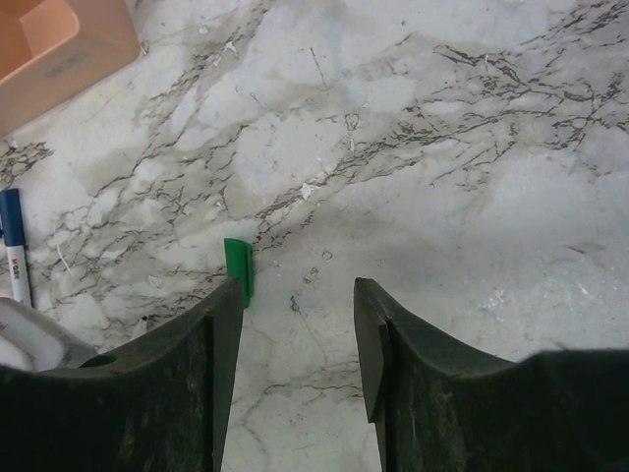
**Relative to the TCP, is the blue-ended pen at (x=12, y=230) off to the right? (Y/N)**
N

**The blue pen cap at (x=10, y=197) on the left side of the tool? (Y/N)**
Y

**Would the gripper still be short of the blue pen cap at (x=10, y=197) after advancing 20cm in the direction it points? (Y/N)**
N

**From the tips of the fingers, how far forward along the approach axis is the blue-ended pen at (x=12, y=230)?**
Something like 0.102m.

